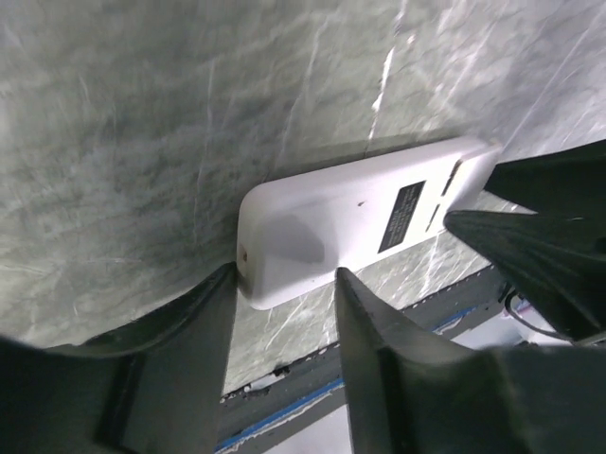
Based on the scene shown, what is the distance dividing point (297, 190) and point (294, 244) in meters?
0.02

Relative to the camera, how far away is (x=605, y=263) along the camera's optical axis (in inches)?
5.40

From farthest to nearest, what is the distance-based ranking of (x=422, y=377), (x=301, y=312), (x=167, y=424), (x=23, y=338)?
(x=301, y=312), (x=23, y=338), (x=167, y=424), (x=422, y=377)

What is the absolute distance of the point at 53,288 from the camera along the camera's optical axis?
0.12 metres

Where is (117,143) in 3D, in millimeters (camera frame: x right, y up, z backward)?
(-50, 23, -100)

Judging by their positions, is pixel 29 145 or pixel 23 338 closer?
pixel 29 145

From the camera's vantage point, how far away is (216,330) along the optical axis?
112 mm

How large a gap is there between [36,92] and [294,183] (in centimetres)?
7.4

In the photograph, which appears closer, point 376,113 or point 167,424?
point 167,424

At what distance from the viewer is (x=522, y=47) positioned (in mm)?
170

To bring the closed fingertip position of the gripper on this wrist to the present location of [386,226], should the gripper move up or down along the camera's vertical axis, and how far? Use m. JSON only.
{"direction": "up", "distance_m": 0.019}

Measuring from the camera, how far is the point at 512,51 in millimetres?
168

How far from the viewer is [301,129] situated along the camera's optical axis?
130mm

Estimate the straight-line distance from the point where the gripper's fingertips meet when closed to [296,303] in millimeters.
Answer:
55

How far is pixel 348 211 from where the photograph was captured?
0.460ft

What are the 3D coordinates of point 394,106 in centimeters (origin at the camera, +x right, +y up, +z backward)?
(3.7, 4.9, -14.8)

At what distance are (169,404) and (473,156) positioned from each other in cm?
16.0

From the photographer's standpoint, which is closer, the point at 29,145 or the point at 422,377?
the point at 422,377

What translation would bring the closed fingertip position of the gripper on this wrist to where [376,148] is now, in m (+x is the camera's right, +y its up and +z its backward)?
(0.038, 0.052, -0.008)

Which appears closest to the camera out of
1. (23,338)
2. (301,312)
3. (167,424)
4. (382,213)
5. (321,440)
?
(167,424)

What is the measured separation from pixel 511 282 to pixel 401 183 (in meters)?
0.08

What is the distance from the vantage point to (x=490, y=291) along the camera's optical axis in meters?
0.39

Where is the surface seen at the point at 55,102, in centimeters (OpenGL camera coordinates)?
(-5.8, 3.0, -8.7)

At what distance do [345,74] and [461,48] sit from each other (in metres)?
0.06

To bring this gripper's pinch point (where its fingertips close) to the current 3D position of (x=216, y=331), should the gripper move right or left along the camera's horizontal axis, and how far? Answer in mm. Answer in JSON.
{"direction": "left", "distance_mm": 20}

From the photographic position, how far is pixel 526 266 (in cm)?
17.0
